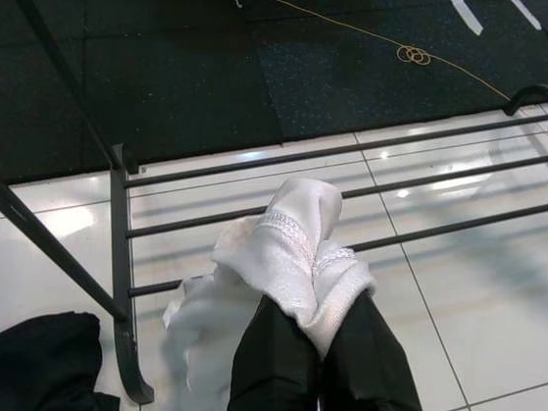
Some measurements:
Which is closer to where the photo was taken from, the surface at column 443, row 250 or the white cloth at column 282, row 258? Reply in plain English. That's the white cloth at column 282, row 258.
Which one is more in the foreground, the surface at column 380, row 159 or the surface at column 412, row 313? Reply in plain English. It looks like the surface at column 412, row 313 is nearer.
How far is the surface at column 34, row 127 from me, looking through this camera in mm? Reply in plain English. Roughly 928 mm from the viewpoint.
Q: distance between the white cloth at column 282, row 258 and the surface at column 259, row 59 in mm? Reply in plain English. I get 1064 mm.
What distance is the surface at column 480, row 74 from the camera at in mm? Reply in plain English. The depth is 1084 mm.
